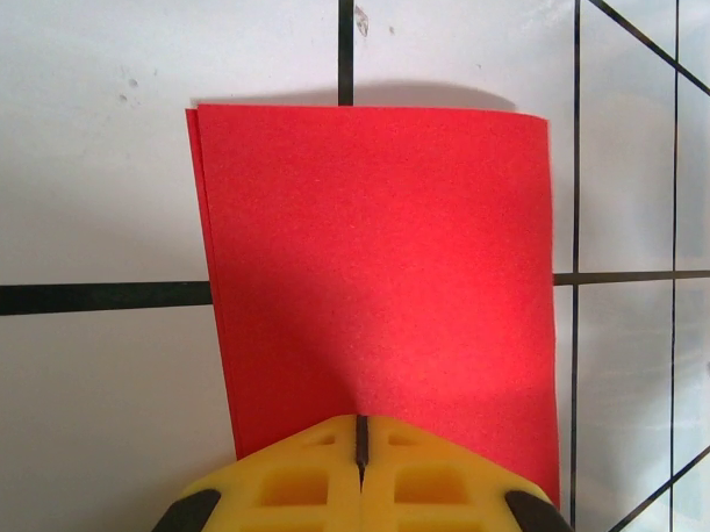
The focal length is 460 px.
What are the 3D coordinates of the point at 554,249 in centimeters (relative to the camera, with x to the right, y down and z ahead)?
(6.5, -0.5, 14.8)

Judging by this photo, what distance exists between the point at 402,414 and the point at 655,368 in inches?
6.60

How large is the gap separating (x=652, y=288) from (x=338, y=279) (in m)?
0.177

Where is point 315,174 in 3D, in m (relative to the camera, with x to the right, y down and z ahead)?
(-0.007, -0.017, 0.086)

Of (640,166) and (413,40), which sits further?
(640,166)

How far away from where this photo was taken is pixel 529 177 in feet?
0.353

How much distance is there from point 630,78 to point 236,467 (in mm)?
203

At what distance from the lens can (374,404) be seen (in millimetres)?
93

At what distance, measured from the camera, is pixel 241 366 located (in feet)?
0.263

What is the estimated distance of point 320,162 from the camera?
0.086 meters

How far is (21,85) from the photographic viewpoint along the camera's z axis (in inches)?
2.39

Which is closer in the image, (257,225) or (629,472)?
(257,225)

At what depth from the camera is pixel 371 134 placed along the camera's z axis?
91mm

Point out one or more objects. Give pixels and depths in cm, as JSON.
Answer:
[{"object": "paper", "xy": [380, 257], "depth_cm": 9.2}]

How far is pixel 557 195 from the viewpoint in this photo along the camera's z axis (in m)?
0.149

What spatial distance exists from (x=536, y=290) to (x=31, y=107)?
10.4 cm

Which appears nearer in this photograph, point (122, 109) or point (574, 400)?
point (122, 109)

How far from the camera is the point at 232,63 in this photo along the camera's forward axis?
0.260ft
